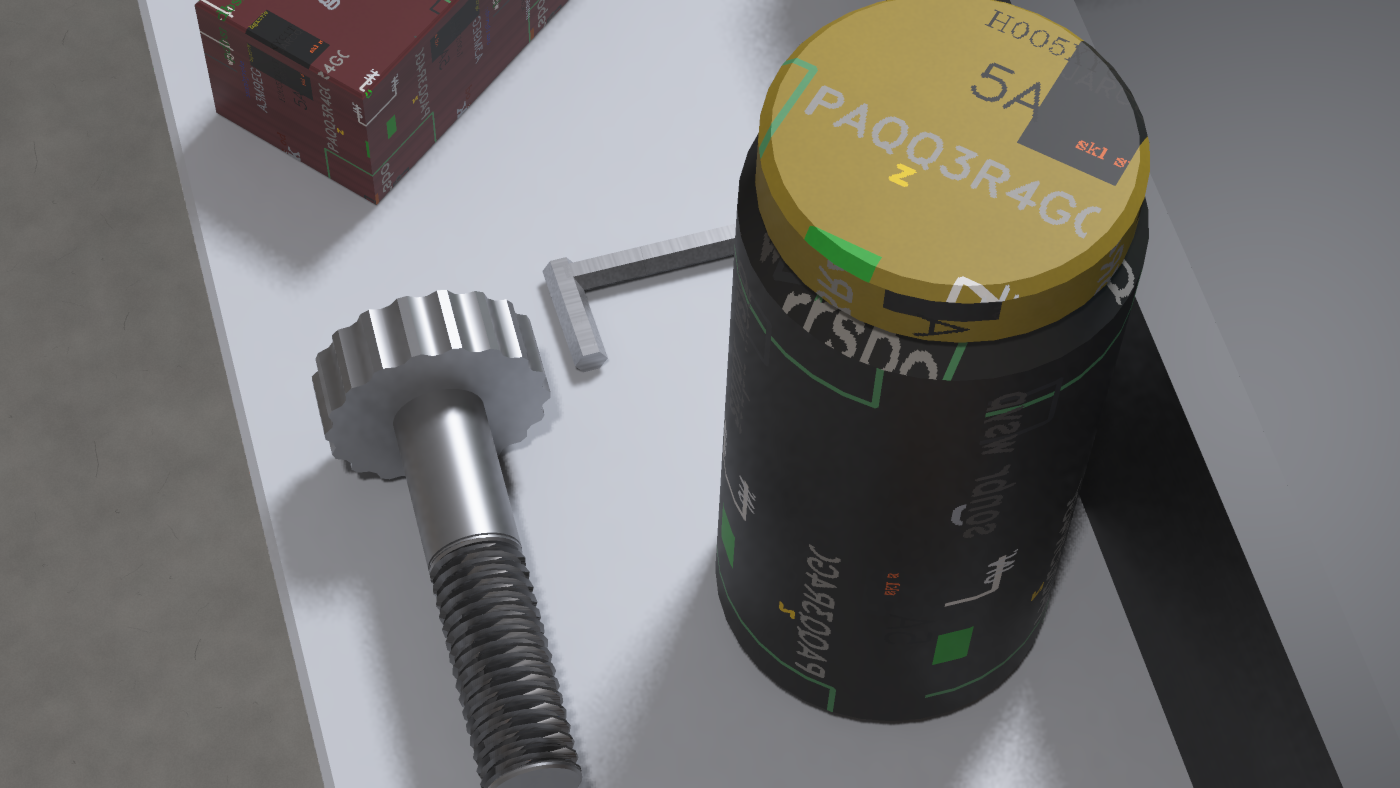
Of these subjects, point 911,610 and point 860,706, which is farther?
point 860,706

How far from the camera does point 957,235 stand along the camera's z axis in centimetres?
42.2

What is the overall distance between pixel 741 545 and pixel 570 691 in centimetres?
5.6

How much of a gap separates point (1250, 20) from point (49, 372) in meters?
0.86

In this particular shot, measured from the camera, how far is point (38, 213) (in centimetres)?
142.0

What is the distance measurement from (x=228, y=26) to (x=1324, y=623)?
27.6 cm

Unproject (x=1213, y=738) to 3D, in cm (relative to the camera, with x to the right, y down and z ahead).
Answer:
(10.1, 6.8, 51.9)

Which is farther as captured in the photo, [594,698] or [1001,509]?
[594,698]

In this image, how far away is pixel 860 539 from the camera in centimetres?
47.8

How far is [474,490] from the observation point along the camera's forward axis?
0.53 meters

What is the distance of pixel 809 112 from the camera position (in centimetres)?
43.5

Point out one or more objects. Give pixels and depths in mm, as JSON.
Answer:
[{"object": "bolt", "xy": [446, 436], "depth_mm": 539}]

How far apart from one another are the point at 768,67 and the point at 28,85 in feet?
3.02

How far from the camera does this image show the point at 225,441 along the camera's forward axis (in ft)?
4.41

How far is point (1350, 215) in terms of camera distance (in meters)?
0.61

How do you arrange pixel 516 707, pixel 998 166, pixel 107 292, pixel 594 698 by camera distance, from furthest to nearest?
pixel 107 292
pixel 594 698
pixel 516 707
pixel 998 166

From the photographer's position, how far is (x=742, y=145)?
62.4 cm

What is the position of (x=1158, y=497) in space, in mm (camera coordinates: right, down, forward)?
(90, 20, 522)
